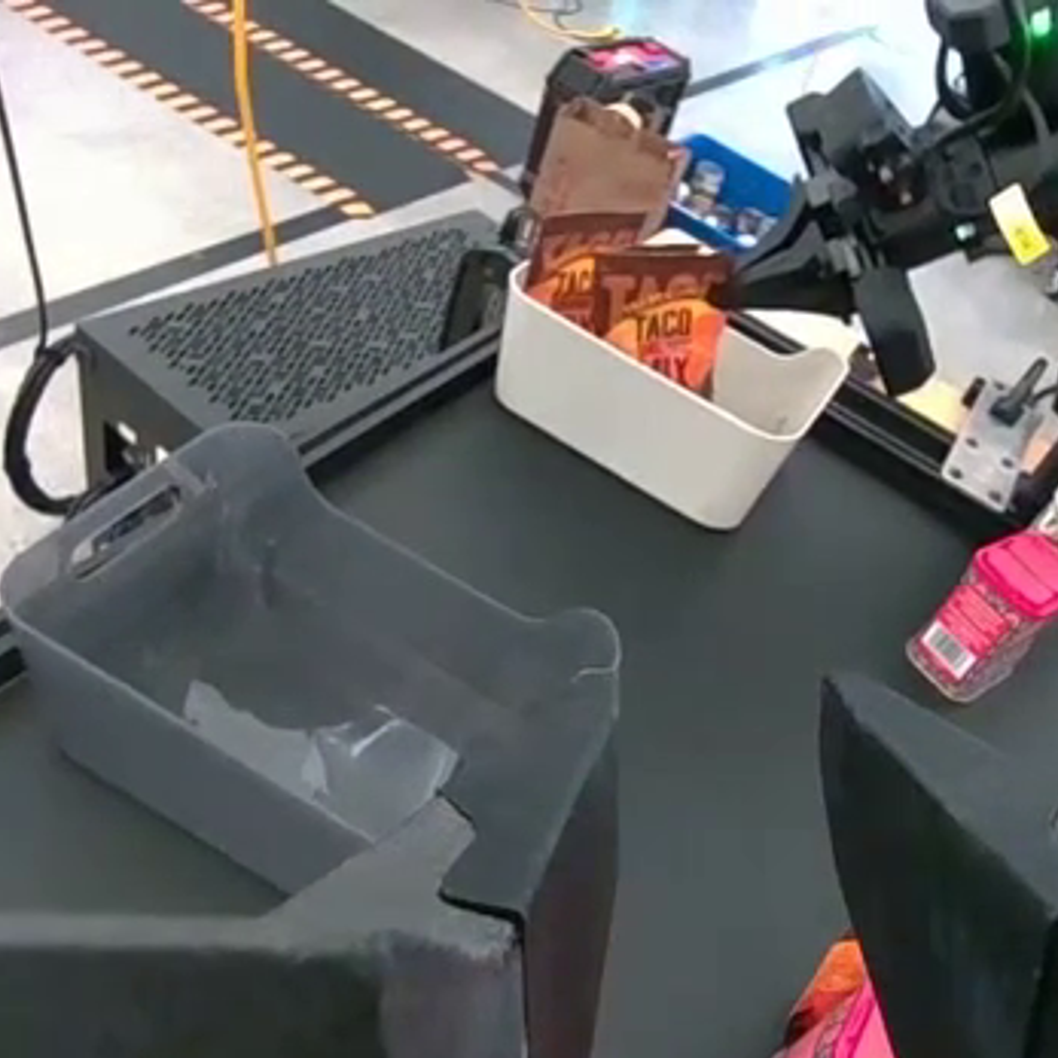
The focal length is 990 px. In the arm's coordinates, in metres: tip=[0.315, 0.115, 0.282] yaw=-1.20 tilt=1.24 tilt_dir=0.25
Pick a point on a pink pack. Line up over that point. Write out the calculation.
Pink pack: at (827, 1047)
Where the gripper would land: below the picture
Error right in the picture ~ 0.130 m
Error up in the picture ~ 0.072 m
Picture right, in the arm's axes = (cos(yaw), sin(yaw)) = (cos(-1.20), sin(-1.20)) = (0.362, -0.932)
Picture up, in the arm's axes = (-sin(yaw), cos(yaw)) = (0.932, 0.362)
Move = error right * picture right + error up * picture up = 0.130 * (0.362, -0.932) + 0.072 * (0.932, 0.362) = (0.114, -0.095) m
New position = tip + move = (0.315, 0.115) + (0.114, -0.095) = (0.429, 0.020) m
Length of the move = sqrt(0.114**2 + (-0.095)**2) = 0.148 m
Lined up already (within 0.02 m)? 0.148 >= 0.02, so no
